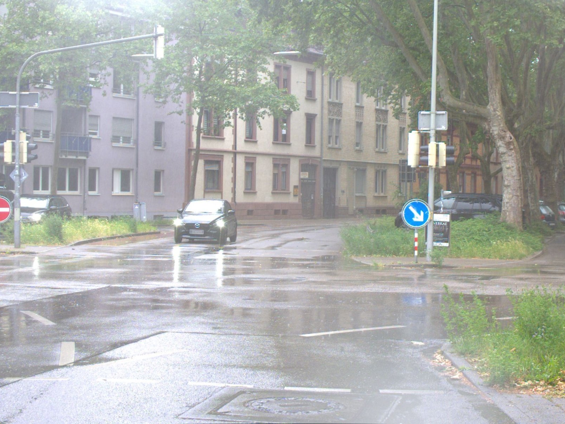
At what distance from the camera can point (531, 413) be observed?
8.57m

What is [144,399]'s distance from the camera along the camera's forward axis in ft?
28.0

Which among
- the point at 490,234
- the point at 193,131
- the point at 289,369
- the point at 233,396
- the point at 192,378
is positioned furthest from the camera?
the point at 193,131

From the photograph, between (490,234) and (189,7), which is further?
(189,7)

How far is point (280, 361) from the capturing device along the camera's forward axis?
10.8 meters

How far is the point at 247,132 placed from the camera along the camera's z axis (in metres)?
77.6

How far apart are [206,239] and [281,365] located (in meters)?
31.1

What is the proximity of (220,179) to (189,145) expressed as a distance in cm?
467

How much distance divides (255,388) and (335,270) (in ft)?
50.4

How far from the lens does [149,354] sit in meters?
10.7

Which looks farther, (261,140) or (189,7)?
(261,140)

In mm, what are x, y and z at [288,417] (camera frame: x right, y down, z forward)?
(39, 1357, 8040)

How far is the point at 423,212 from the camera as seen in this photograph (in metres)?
27.6

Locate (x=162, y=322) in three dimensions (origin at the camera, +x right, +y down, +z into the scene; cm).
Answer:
(-132, 120, 1327)

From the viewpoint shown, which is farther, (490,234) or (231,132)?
(231,132)

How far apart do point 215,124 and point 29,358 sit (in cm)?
4588

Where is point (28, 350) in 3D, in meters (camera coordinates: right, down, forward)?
(-6.27, 3.39, 29.80)

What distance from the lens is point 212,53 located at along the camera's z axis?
205 feet

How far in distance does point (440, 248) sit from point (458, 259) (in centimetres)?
210

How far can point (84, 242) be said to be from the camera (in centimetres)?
3544

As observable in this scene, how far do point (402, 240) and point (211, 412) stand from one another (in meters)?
24.9

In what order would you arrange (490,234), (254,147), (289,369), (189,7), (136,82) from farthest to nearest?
(254,147)
(189,7)
(136,82)
(490,234)
(289,369)

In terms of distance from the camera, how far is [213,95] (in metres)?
66.7
